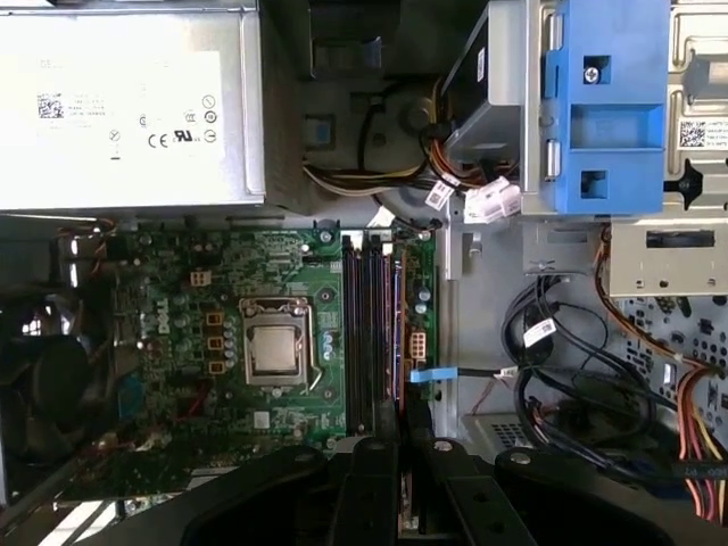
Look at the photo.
| the power supply at (125, 109) or the motherboard at (226, 297) farther away | The motherboard |
| the blue drive caddy at (604, 101) camera distance | 0.171 m |
| the spot at (226, 419) range from camera | 0.343 m |
| the CPU socket at (274, 347) distance from lens | 0.332 m |
| the spot at (287, 193) depth (from camera) | 0.236 m |
